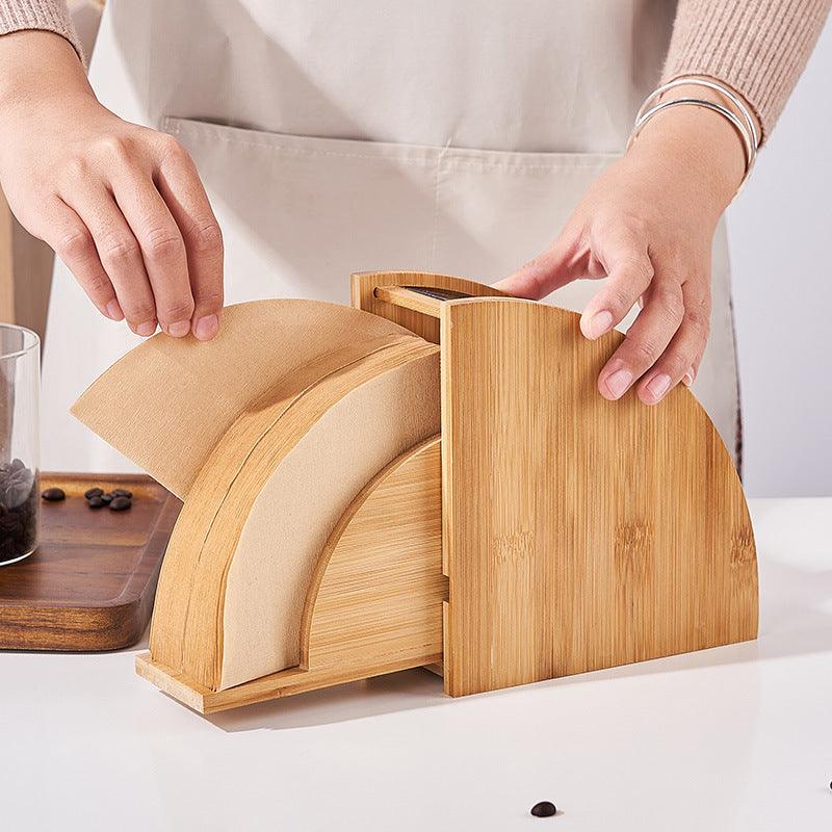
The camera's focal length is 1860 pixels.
**Which is nearer to the camera, would you say: the wooden base board @ [257, 686] or the silver bangle bracelet @ [709, 86]?**
wooden base board

**Estimate the distance from the camera to the wooden filter dispenser @ [421, 496]. Measure in cm.**
79.0

**What is the real-world size of the wooden filter dispenser @ [421, 496] at its longest (cm)?**
29.4

